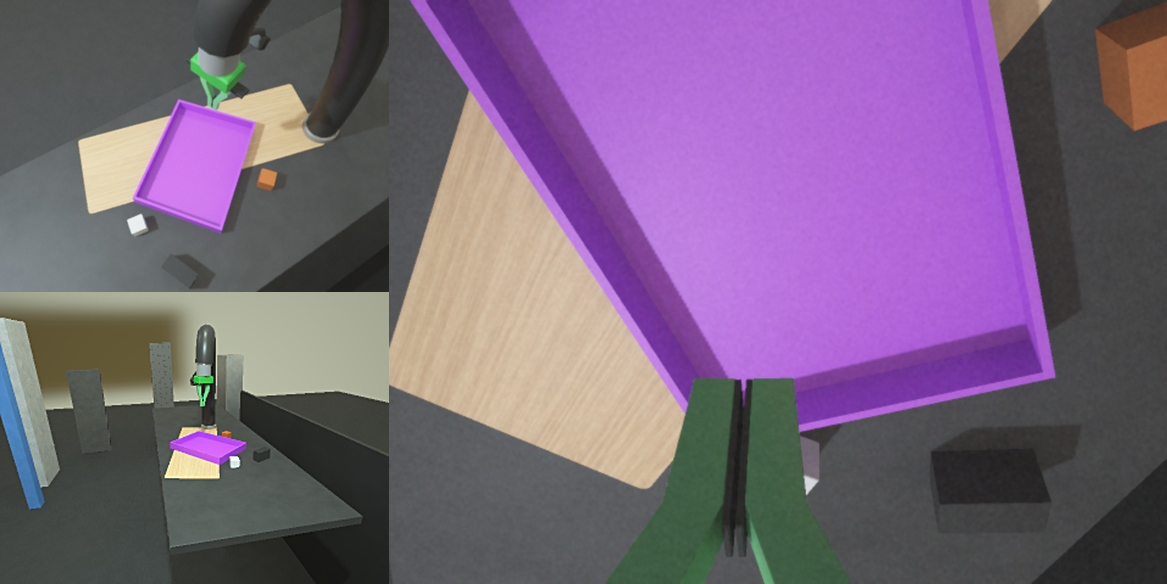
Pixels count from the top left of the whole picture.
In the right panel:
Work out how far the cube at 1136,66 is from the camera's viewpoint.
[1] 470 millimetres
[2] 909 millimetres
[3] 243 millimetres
3
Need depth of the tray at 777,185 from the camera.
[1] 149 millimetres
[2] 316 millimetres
2
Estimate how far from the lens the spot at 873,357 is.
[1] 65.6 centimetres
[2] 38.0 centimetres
2
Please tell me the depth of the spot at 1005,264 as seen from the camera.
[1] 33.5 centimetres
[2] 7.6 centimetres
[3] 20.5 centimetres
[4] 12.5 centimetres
1
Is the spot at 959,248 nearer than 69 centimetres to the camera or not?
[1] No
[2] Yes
2
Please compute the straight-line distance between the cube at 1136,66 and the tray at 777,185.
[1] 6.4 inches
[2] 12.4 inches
1
